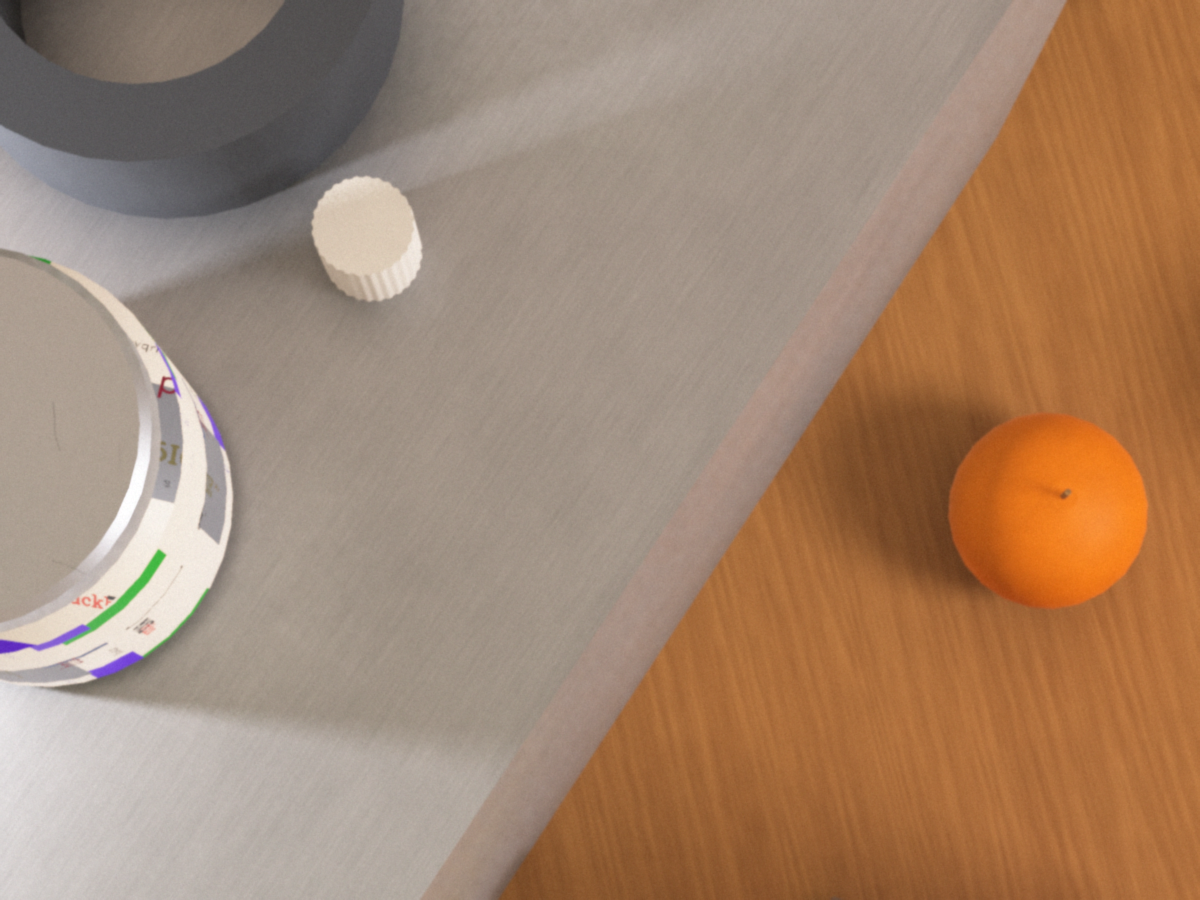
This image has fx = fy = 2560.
Q: Who is nearer to the camera, the cap at 367,238 or the spot at 899,731?
A: The cap at 367,238
Q: Depth reading at the spot at 1139,525? Roughly is fine.
A: 98 cm
Q: How far into the scene is the spot at 8,843, counting from the camera? Roughly is fine.
A: 59 cm
Q: Tell me how far into the scene the spot at 1064,533 sits, measured from the camera. Roughly is fine.
A: 96 cm
